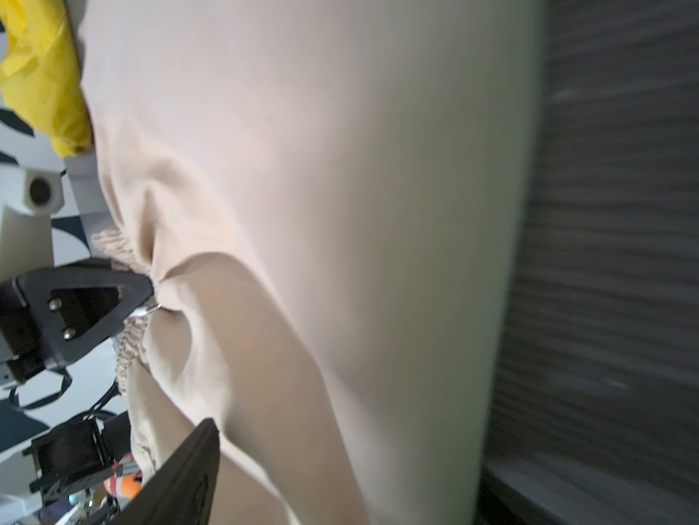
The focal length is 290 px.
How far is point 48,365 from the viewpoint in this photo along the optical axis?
0.180 meters

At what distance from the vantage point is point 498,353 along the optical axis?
0.252 feet

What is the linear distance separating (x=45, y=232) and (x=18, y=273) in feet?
0.112

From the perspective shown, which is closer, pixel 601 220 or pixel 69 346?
pixel 601 220

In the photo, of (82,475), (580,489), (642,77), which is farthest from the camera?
(82,475)

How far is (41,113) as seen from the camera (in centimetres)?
26.5

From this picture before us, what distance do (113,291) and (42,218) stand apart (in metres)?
0.079

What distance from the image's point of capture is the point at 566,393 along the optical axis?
2.71 inches

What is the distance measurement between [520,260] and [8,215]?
0.968ft

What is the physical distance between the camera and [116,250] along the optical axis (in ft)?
0.630

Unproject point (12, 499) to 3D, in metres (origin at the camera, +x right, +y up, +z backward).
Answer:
(-0.406, -0.268, -0.304)

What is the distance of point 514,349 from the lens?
7.4cm

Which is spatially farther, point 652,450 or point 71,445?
point 71,445

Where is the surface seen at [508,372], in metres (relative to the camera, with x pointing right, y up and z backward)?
(0.038, -0.025, -0.076)

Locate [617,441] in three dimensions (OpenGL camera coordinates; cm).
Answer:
(5.3, -3.3, -6.5)

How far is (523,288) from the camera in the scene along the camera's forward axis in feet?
0.228

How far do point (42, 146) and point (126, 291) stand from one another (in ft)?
1.955

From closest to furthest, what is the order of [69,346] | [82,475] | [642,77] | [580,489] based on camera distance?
[642,77] → [580,489] → [69,346] → [82,475]

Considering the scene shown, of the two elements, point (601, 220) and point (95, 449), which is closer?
point (601, 220)

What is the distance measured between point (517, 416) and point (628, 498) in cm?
2.1

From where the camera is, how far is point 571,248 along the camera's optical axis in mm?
62

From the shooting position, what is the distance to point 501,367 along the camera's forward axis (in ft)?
0.253

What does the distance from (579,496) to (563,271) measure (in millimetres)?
49
